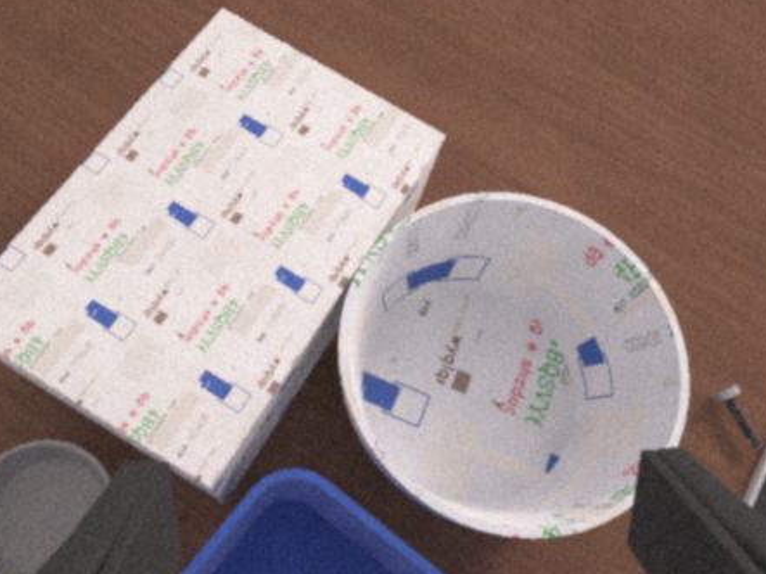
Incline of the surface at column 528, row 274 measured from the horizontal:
75°
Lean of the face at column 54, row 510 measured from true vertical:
90°
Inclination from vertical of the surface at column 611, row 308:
11°
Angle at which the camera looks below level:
65°
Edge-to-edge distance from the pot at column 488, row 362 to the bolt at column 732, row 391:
0.071 metres
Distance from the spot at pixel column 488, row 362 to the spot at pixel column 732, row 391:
0.134 metres
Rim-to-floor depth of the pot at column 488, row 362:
0.072 metres
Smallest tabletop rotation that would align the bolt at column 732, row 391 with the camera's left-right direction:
64°
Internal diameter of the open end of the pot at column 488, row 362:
0.148 metres
